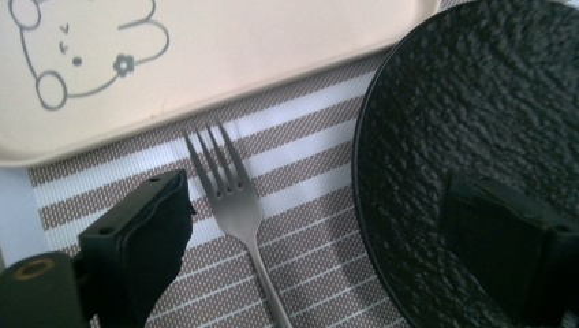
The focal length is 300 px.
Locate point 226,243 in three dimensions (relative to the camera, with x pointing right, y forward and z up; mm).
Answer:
(-32, 153, -41)

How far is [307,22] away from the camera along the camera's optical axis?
6.87 inches

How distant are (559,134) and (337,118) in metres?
0.13

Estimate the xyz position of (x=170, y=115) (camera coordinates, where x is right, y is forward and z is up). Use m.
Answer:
(-0.061, 0.153, 0.025)

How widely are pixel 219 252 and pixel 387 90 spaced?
11.9 cm

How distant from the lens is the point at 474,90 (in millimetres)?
169

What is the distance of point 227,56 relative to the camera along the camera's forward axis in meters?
0.17

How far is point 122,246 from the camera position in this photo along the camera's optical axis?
0.200ft

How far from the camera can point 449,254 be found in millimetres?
152

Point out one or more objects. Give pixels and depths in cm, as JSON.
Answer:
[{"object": "beige rabbit tray", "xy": [205, 40], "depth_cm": 16.6}, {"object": "fork", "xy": [235, 212], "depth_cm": 15.5}, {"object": "black plate", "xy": [471, 123], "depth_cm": 16.7}, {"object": "striped placemat", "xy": [301, 185], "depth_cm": 16.2}]

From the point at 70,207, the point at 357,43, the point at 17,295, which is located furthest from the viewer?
the point at 357,43

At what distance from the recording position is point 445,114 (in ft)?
0.54

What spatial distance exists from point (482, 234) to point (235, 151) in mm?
117

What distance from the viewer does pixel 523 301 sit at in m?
0.07

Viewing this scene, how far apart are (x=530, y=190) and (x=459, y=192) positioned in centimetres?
11.9

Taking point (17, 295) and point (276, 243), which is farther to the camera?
point (276, 243)

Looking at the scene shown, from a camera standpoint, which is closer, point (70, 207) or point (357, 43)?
point (70, 207)

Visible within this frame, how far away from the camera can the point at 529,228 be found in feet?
0.21
